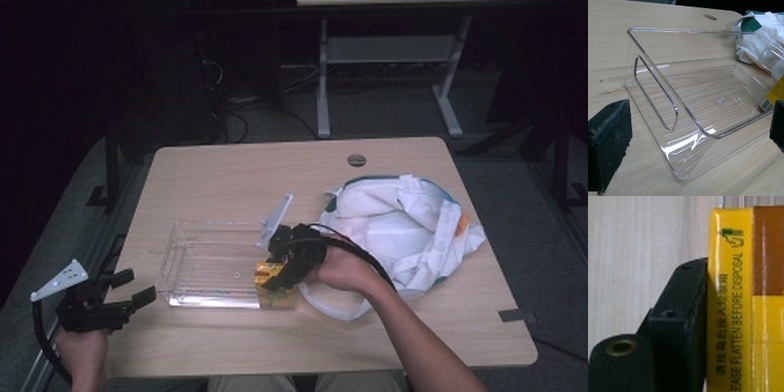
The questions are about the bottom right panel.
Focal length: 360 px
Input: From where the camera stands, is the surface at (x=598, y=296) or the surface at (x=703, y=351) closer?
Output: surface at (x=703, y=351)
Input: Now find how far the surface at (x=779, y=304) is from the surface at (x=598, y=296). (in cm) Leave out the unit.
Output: 16.3
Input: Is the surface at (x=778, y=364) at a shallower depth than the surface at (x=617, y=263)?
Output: Yes.
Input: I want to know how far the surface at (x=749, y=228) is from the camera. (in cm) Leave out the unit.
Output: 7.9
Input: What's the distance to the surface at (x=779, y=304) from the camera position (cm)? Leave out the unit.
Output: 7.6
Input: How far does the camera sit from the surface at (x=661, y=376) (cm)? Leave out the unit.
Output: 7.4
